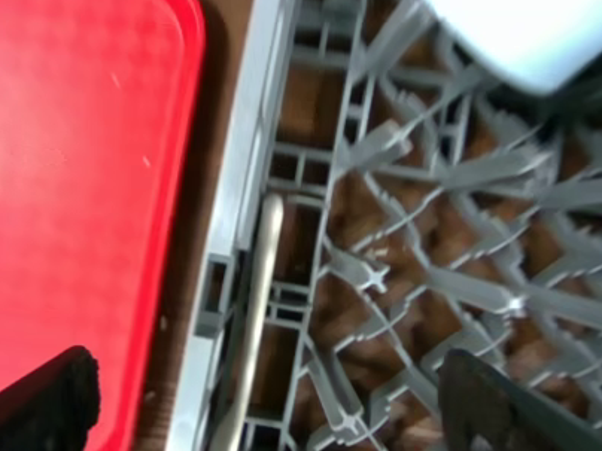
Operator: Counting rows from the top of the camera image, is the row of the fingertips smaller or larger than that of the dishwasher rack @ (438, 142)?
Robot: The row number is larger for the fingertips.
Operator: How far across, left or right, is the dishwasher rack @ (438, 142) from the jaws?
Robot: I'd say 9.1 cm right.
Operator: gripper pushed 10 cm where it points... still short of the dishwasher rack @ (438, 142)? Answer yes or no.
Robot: yes
